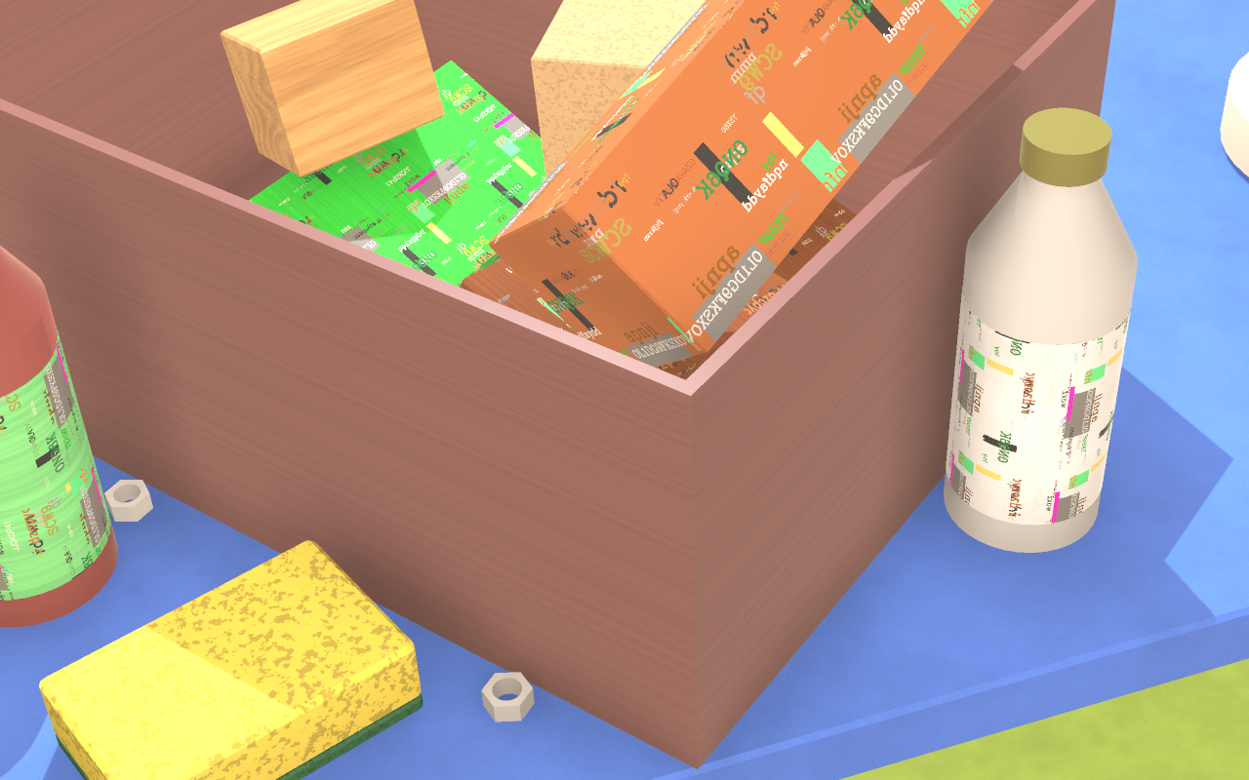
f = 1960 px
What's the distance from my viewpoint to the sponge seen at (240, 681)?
26.7 inches
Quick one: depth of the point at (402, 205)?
34.0 inches
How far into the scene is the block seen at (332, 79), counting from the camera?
32.6 inches
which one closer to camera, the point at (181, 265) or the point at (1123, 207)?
The point at (181, 265)
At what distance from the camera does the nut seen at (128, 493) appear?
31.4 inches
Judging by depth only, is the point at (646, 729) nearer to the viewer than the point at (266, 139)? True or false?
True
